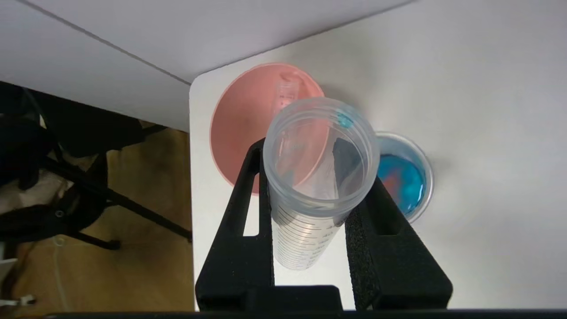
[INFO] range to the point at column 405, row 104: 327mm
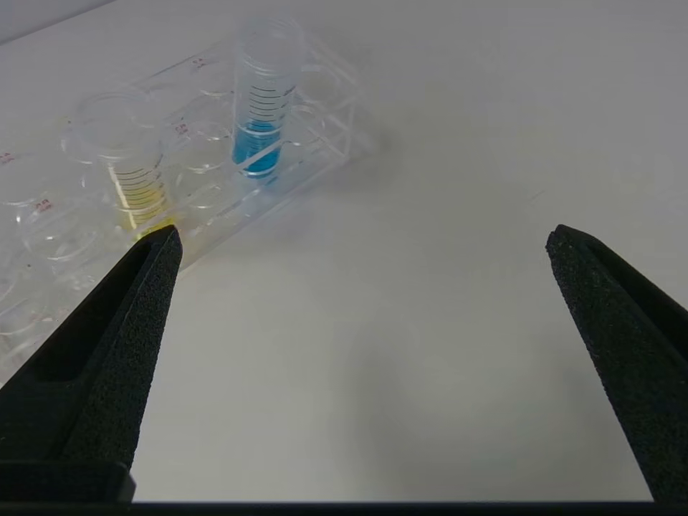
[INFO] range to the point at column 379, row 205: 317mm
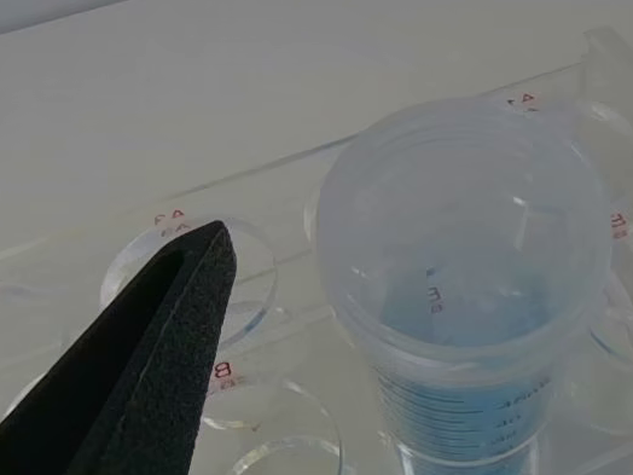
[INFO] range to the point at column 146, row 430: 91mm
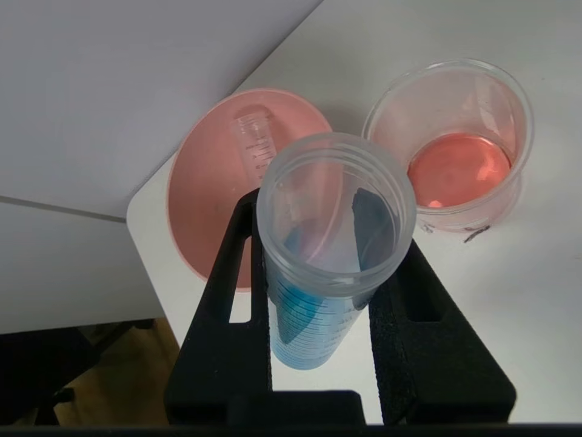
[INFO] range to the empty tube at column 256, row 142: 313mm
